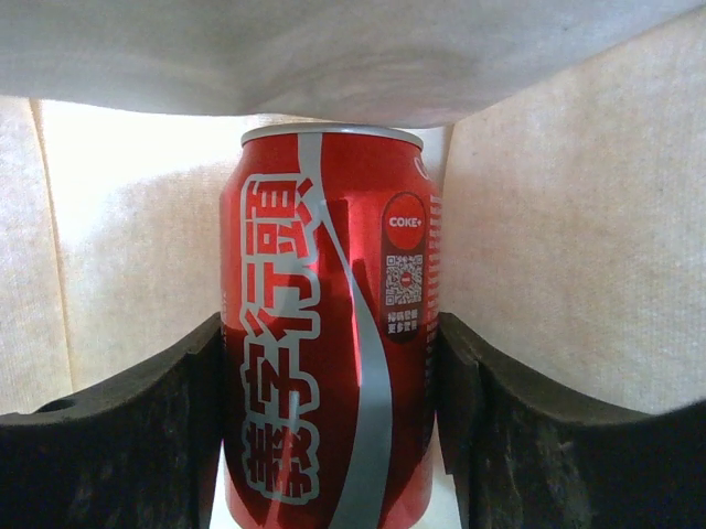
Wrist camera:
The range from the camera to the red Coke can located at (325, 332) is 102 mm.
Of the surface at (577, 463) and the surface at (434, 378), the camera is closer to the surface at (577, 463).
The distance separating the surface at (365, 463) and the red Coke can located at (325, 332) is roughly 34 mm.
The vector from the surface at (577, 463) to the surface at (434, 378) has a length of 67 mm.
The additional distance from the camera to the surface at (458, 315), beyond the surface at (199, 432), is 47 mm.
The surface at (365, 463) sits 105 mm from the camera.
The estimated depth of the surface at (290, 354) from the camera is 103 mm.
